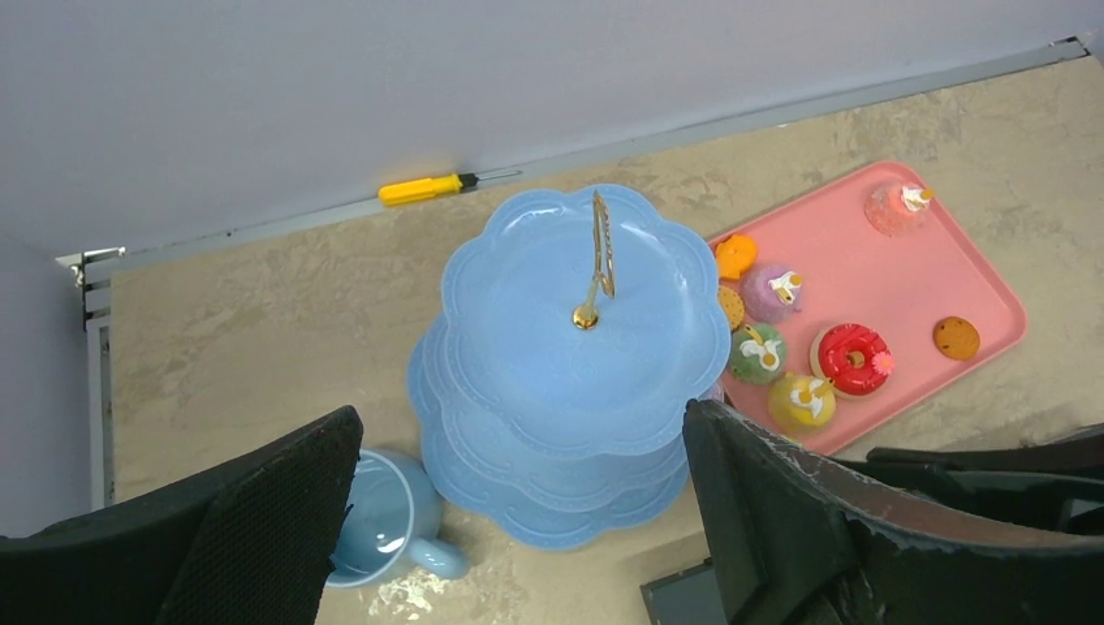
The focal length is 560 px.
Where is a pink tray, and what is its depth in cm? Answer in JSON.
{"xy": [887, 283], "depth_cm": 54.8}
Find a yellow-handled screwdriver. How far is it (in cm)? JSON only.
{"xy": [431, 188], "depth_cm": 57.3}
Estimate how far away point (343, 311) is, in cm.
52.1
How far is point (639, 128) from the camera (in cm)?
60.3
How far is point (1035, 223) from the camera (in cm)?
58.0
